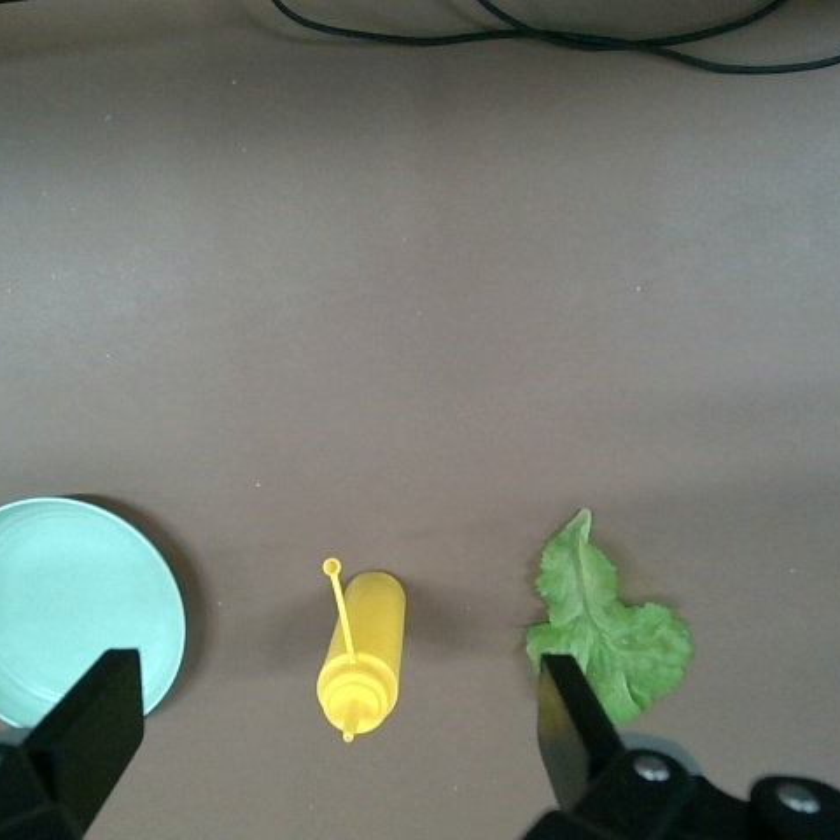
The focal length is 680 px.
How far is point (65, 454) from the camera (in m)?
0.528
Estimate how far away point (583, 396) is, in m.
0.499
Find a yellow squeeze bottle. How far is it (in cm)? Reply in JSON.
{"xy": [357, 683], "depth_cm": 38.4}
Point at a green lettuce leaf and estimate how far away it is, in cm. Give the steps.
Pixel: (634, 651)
Opposite edges: (541, 565), (655, 697)
Size in the image = √((655 − 541)² + (697 − 565)²) = 174 px
Real size ≈ 13.8 cm
Depth = focal length × real size / size in the image = 680 × 13.8 / 174 = 53.9 cm
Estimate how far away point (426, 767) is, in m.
0.549
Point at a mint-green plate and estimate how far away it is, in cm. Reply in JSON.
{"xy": [49, 581], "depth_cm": 53.7}
